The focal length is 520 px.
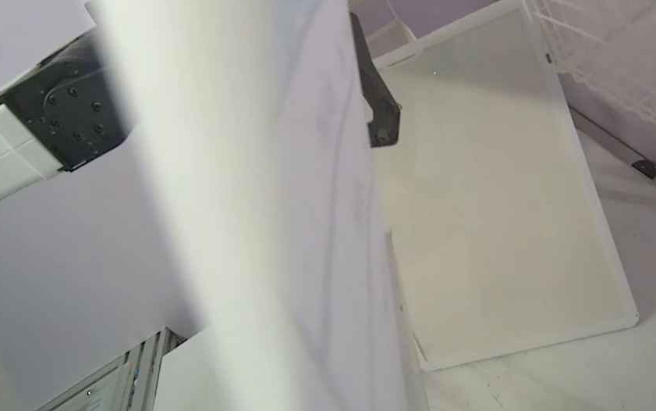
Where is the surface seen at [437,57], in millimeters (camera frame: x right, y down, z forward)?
(93, -116, 424)

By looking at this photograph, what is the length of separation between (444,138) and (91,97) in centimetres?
27.0

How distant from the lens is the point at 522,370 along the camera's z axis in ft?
1.672

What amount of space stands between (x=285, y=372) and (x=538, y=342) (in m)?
0.517

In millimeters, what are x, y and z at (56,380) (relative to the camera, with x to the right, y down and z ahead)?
(-434, 262, 969)

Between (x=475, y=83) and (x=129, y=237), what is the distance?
24.16 inches

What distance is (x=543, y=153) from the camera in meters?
0.426

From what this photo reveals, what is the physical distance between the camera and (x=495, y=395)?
1.668 ft

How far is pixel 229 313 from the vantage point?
0.059 meters

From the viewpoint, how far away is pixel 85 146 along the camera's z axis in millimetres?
348

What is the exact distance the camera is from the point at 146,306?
0.921 m

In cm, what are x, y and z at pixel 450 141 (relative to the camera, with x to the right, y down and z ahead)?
(11.0, -5.3, 45.2)

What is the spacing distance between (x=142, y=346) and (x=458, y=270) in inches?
24.62

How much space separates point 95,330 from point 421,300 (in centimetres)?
61.5

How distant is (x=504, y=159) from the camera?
0.442 meters

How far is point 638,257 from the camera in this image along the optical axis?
0.513 meters

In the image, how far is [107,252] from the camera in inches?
33.91

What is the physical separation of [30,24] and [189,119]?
74.0 centimetres
